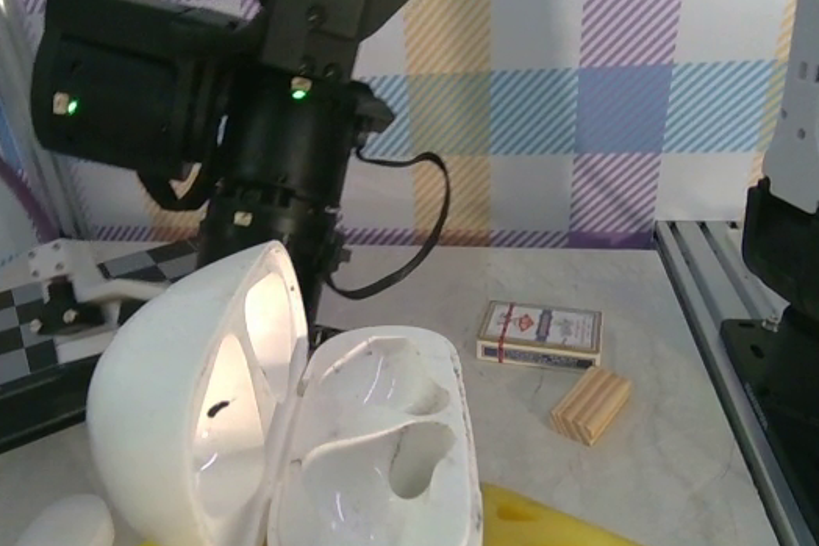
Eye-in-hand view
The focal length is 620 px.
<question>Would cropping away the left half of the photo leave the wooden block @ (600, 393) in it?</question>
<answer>Yes.</answer>
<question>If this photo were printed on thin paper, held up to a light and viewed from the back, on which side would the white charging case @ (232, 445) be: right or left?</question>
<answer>Right.</answer>
